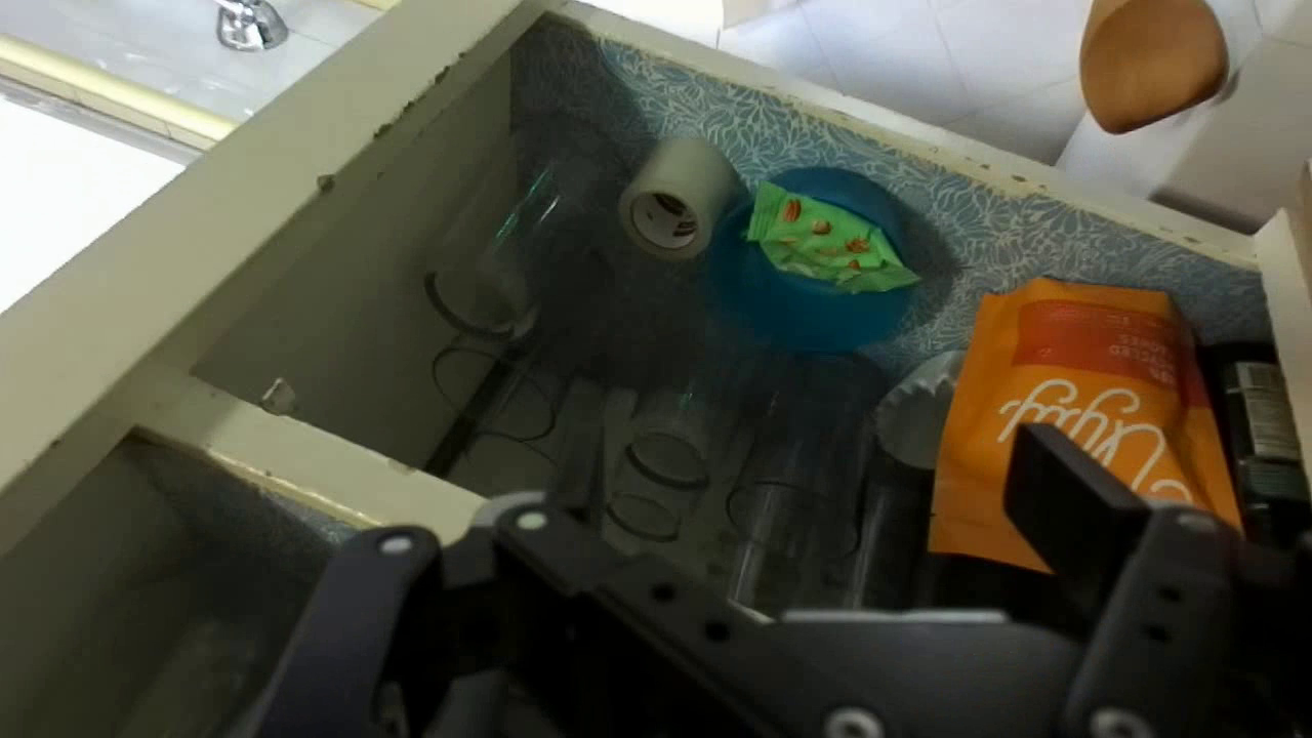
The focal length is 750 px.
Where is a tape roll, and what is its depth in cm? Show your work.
Location: (685, 188)
Edge pixels: (642, 250), (717, 148)
Apparent size = sqrt((717 - 642)^2 + (250 - 148)^2) = 127 px
True size ≈ 7.5 cm
Depth = focal length * true size / apparent size = 750 * 7.5 / 127 = 44.3 cm
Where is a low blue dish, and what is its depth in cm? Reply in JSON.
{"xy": [790, 309], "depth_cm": 46.4}
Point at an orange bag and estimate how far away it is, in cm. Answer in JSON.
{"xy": [1081, 365], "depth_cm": 38.8}
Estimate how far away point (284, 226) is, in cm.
26.9
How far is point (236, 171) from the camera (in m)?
0.28
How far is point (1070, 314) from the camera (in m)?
0.41
